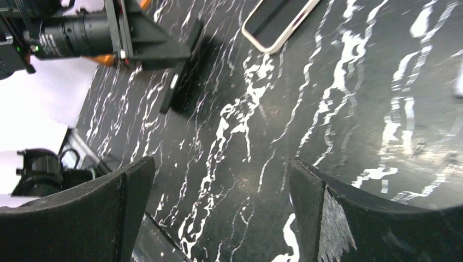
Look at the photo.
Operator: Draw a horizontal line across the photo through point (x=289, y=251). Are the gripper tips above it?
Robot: yep
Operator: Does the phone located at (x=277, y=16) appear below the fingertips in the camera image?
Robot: nope
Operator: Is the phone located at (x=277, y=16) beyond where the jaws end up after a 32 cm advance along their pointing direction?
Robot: nope
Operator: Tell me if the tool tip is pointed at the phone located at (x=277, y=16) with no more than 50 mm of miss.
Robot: nope
